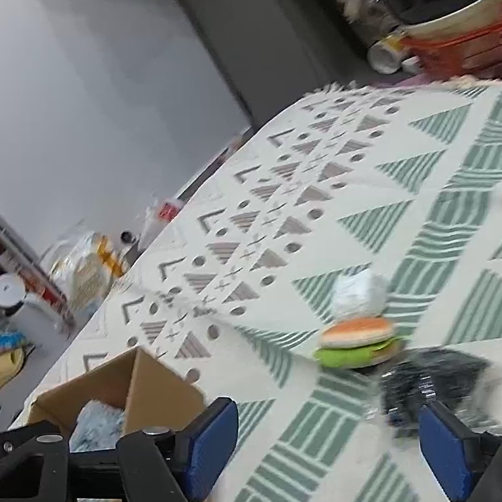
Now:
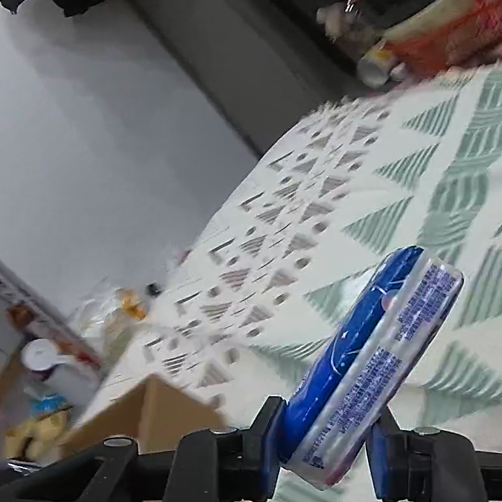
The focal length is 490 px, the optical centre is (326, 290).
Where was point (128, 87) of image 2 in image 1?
[131, 31]
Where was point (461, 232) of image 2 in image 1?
[457, 247]
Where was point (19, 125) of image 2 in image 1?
[17, 56]
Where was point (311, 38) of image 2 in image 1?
[327, 15]
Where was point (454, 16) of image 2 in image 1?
[480, 24]
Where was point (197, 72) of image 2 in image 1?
[203, 25]
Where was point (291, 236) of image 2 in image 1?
[285, 217]
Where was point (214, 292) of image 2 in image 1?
[199, 261]
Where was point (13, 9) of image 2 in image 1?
out of view
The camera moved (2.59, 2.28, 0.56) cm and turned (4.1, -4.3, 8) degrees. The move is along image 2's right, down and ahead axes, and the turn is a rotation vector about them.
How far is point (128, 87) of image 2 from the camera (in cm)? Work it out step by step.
Same point in image 1: (131, 31)
Lens distortion: too large to triangulate
Depth ≈ 144.9 cm
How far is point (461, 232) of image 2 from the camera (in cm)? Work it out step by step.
Same point in image 1: (457, 247)
Lens distortion: small
Corrected for the turn = (457, 247) rotated by (-4.1, 4.3, -8) degrees = (491, 261)
Disparity in x = 491 - 461 = 30 px
Pixels from centre = 491 - 326 = 165 px
Depth = (focal length · move right - pixels from centre · move ahead) / disparity = (490 · 2.59 - 165 · 0.56) / 30 = (1269.1 - 92.4) / 30 = 1176.7 / 30 = 39.2 cm
